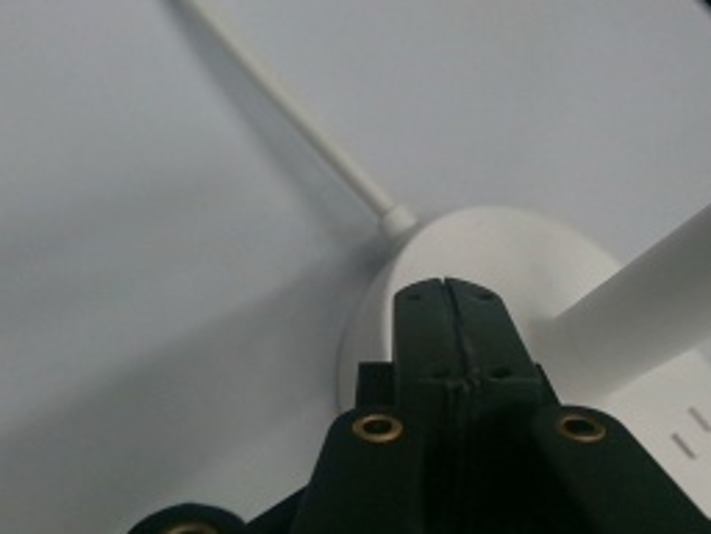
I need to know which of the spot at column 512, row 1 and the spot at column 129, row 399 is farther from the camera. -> the spot at column 512, row 1
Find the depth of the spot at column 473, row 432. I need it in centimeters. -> approx. 7.6 centimeters
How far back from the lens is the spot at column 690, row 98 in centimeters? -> approx. 32.8 centimeters
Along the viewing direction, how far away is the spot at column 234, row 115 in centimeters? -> approx. 18.8 centimeters
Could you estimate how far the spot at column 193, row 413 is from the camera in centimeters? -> approx. 13.7 centimeters
